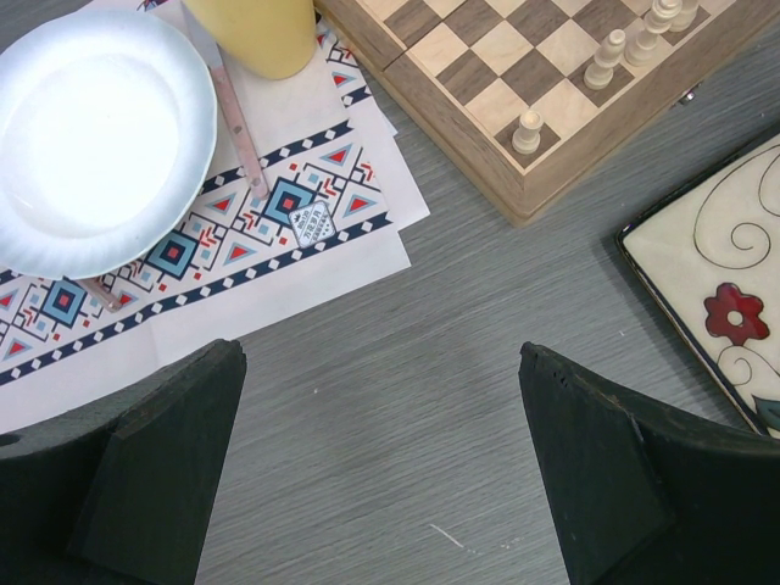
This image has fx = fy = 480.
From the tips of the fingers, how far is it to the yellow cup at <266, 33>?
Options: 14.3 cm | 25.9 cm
25.9 cm
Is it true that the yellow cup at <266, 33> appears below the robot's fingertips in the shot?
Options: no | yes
no
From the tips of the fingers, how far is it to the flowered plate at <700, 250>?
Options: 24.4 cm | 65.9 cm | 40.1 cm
24.4 cm
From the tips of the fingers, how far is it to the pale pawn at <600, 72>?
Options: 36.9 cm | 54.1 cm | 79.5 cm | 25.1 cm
25.1 cm
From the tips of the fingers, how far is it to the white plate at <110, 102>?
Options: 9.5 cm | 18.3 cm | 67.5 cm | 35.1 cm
35.1 cm
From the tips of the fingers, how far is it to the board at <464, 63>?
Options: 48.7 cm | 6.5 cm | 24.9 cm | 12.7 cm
24.9 cm
